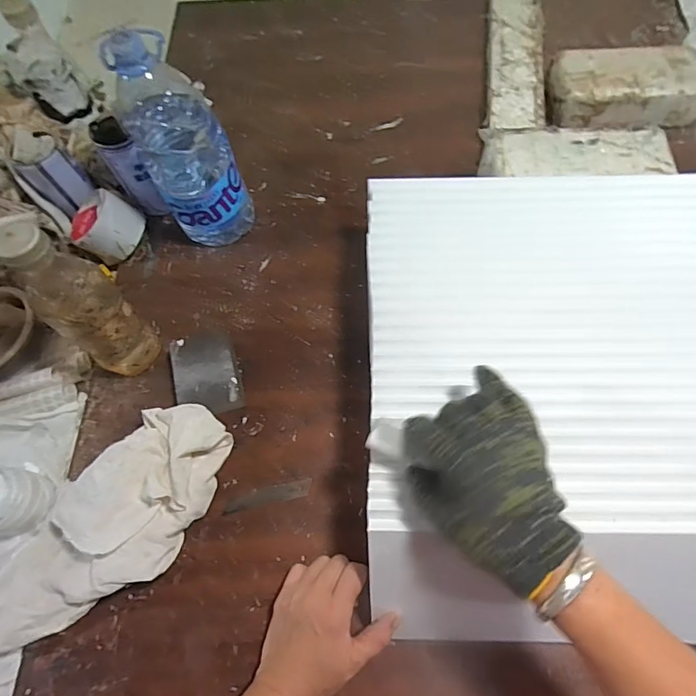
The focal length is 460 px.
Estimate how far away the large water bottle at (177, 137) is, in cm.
56.3
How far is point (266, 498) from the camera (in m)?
0.506
